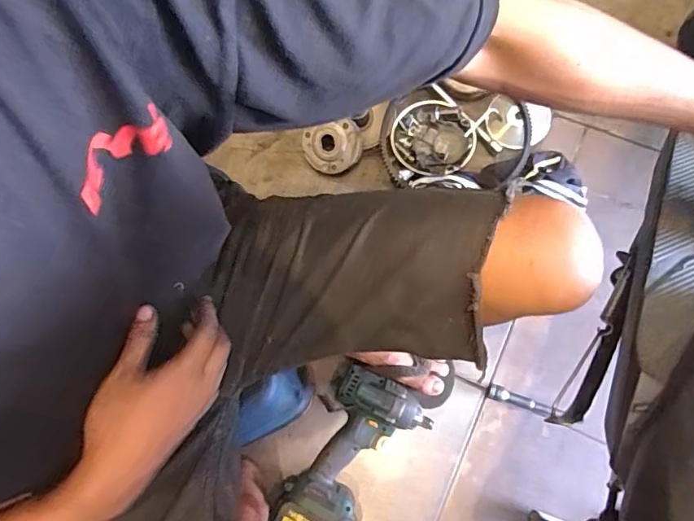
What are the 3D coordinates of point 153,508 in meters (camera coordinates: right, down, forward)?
(-0.169, 0.218, 0.432)

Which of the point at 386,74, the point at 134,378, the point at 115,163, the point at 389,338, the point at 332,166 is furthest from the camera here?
the point at 332,166

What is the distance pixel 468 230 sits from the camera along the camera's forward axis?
1.334 ft

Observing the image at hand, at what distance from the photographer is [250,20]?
259mm

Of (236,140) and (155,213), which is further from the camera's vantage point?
(236,140)

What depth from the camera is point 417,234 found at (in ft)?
1.411

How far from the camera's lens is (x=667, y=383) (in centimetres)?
38.9

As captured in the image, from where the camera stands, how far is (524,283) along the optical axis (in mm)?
394

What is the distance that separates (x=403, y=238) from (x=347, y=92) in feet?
0.510

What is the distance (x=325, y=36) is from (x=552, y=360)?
69.4 cm

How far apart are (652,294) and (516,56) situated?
10.88 inches

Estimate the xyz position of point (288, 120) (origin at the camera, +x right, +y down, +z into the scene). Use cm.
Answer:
(-4.0, -9.7, 33.6)

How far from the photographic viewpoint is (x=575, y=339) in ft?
2.526

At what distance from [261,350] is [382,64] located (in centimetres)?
29.8

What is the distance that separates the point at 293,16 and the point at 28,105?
135 millimetres

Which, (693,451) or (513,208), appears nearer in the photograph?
(693,451)

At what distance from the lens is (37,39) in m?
0.199

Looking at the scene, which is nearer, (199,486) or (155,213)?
(155,213)

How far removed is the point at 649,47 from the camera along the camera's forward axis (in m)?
0.356

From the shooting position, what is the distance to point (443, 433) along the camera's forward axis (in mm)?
760

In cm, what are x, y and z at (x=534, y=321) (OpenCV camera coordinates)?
(31.9, 10.2, 79.8)

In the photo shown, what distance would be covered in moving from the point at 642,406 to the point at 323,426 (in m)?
0.498

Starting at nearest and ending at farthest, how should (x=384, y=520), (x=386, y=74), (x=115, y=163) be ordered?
1. (x=115, y=163)
2. (x=386, y=74)
3. (x=384, y=520)
